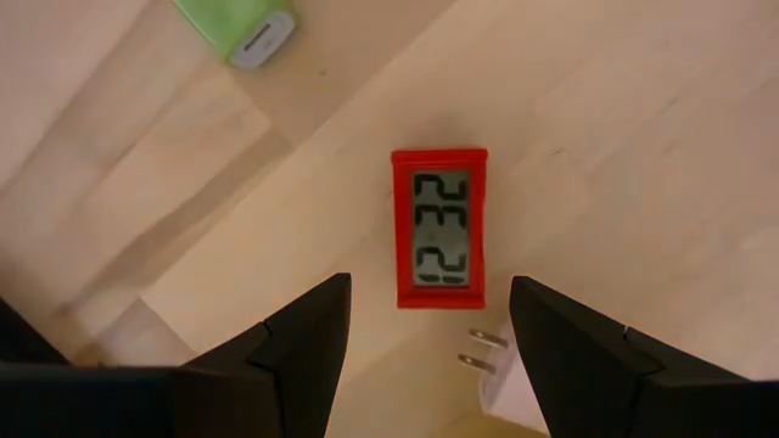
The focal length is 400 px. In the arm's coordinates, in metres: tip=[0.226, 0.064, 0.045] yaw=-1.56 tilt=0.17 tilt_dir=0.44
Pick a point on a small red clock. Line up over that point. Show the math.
Small red clock: pixel (440, 228)
Going straight down, the gripper lands at: (428, 249)
Gap right in the picture: about 0.005 m
Gap up in the picture: about 0.008 m
Picture right, in the arm's axes = (cos(yaw), sin(yaw)) = (cos(-1.56), sin(-1.56)) = (0.011, -1.000)
Picture up, in the arm's axes = (-sin(yaw), cos(yaw)) = (1.000, 0.011)
Move = gap right * picture right + gap up * picture up = 0.005 * (0.011, -1.000) + 0.008 * (1.000, 0.011) = (0.008, -0.005) m
Target = tip + move = (0.226, 0.064) + (0.008, -0.005) = (0.234, 0.059) m
Distance to move = sqrt(0.008^2 + (-0.005)^2) = 0.009 m
Lined up before the move (within 0.02 m)? 0.009 < 0.02, so yes
